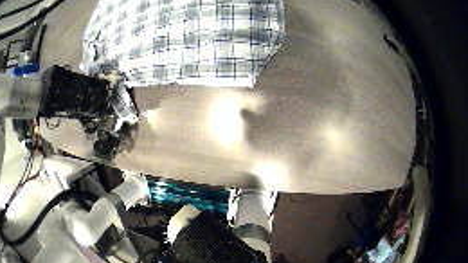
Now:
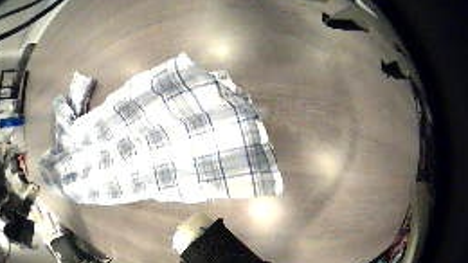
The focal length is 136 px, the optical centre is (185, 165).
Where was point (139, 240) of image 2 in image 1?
[160, 120]
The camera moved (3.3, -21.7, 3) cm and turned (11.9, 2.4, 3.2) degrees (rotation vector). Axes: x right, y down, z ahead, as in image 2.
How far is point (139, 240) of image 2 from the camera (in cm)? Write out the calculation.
In image 1: (160, 120)
Lens distortion: too large to triangulate
Depth ≈ 29.1 cm
